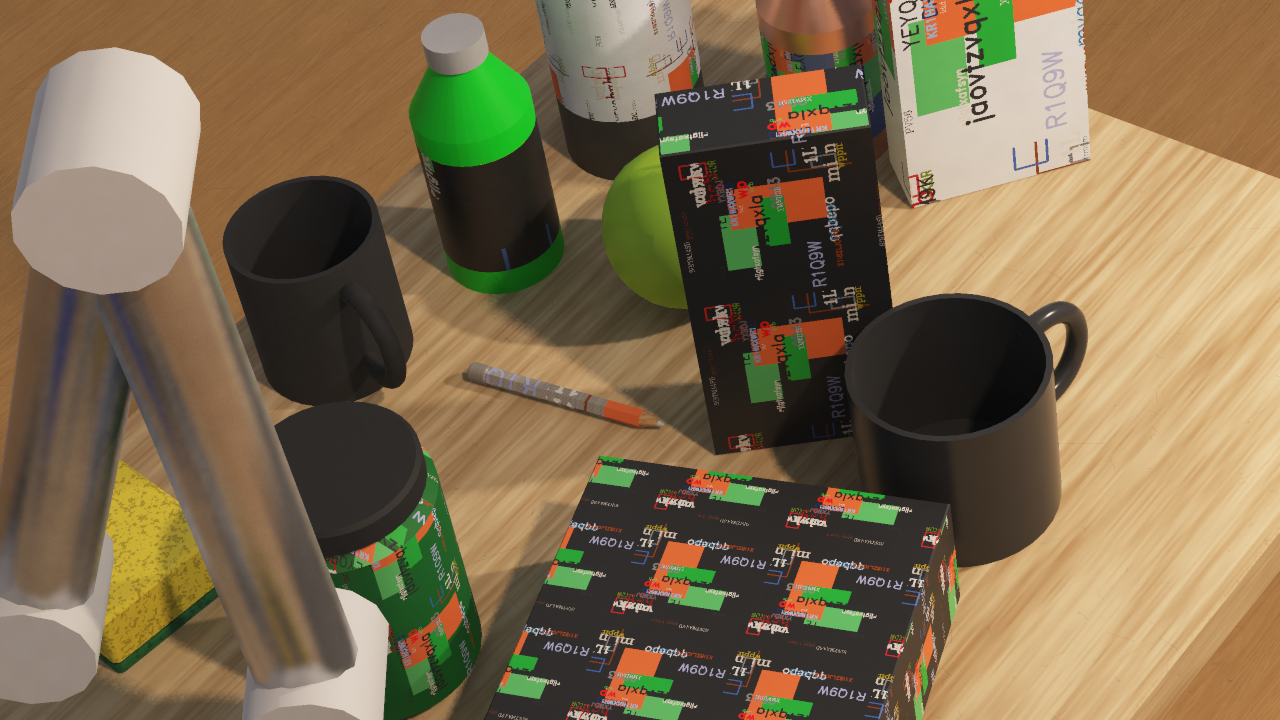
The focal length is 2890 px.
Prompt: what depth is the pencil near (561, 396) at
(in feet) No need to be exact. Return JSON.
Response: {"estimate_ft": 4}

Prompt: Does the bottle near (483, 162) lie beyond 2 feet of the camera? Return JSON.
Response: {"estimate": true}

Prompt: From the camera, how far is the spot at pixel (914, 502) (feet)? No need to be exact. Return JSON.
Response: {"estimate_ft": 4}

Prompt: Depth to the spot at pixel (920, 193), please. (in feet) No need to be exact. Return JSON.
Response: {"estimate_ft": 5}

Prompt: What's the depth to the mug near (330, 310) (feet)? No need to be exact. Return JSON.
Response: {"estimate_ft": 4}

Prompt: Is the spot at pixel (476, 380) nearer than 7.2 feet to the camera or not? Return JSON.
Response: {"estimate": true}

